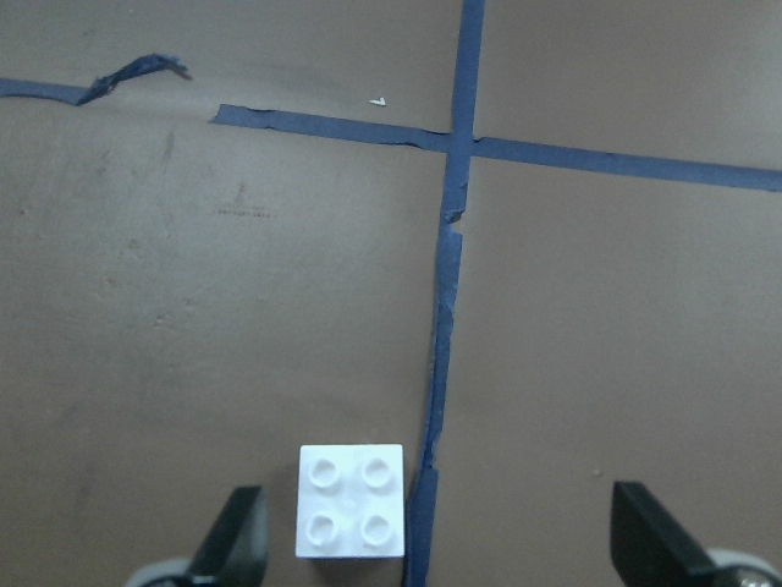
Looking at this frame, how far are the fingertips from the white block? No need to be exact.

26 mm

